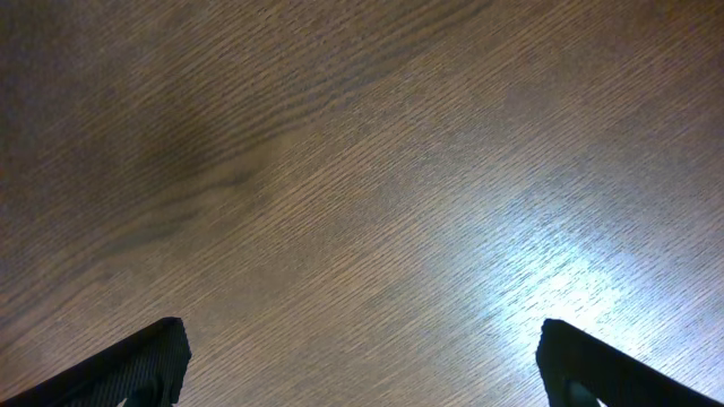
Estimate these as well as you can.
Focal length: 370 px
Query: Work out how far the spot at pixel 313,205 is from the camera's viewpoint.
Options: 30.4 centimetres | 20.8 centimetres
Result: 20.8 centimetres
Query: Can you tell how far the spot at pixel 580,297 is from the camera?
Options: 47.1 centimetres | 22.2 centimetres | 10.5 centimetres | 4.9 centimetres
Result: 22.2 centimetres
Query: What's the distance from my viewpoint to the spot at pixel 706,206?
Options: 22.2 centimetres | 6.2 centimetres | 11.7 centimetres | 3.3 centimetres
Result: 22.2 centimetres
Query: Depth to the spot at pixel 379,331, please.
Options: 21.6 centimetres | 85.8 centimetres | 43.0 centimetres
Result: 21.6 centimetres
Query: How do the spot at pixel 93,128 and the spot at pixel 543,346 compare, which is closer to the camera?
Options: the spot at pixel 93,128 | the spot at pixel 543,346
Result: the spot at pixel 543,346
